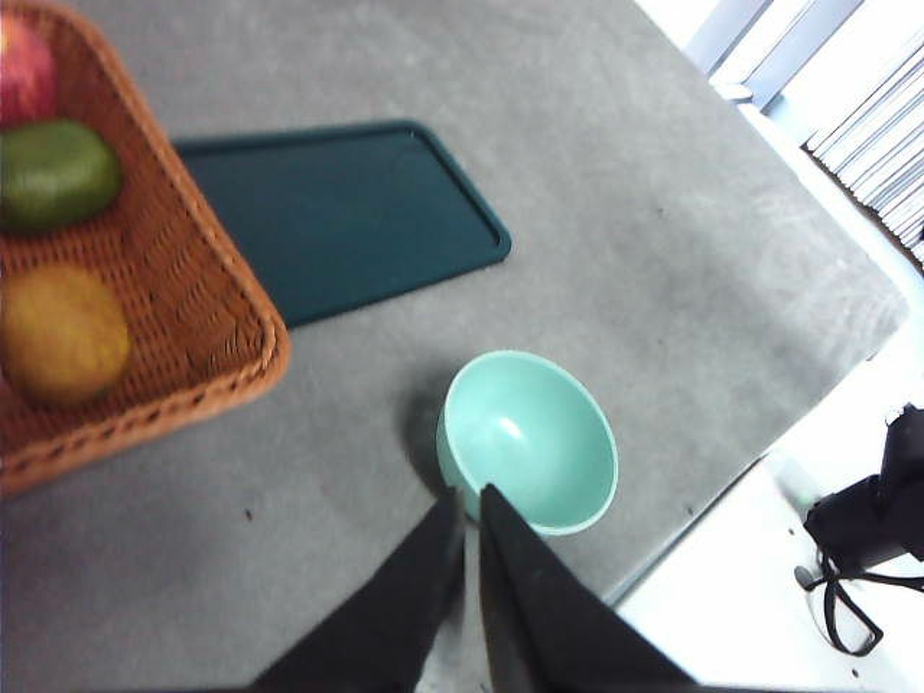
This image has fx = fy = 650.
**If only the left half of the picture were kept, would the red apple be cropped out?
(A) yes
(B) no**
B

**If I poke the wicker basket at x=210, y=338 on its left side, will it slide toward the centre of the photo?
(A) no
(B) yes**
B

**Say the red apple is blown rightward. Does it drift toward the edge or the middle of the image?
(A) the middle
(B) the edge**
A

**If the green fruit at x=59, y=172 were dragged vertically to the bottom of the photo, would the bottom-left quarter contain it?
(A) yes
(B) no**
A

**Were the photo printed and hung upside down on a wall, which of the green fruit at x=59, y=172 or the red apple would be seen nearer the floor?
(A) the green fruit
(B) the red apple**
B

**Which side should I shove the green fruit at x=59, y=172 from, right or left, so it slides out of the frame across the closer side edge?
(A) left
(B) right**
B

